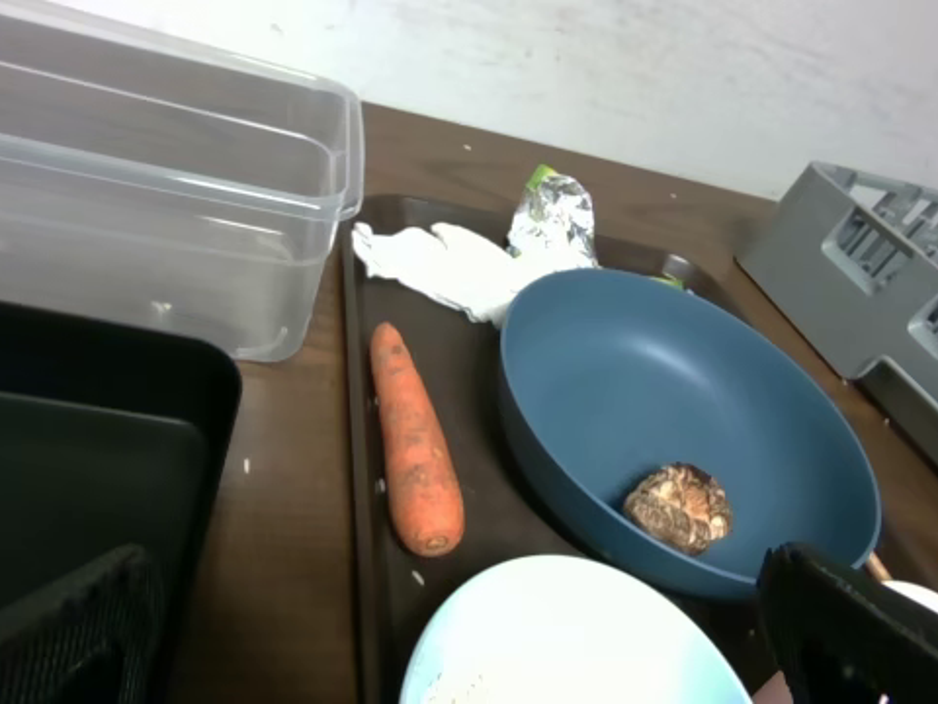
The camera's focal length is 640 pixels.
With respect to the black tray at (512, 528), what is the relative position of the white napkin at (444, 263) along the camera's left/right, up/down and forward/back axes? 3.4cm left, 13.3cm up and 10.8cm forward
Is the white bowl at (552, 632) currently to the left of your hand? no
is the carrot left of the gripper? yes
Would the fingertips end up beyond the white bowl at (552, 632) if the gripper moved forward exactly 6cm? no
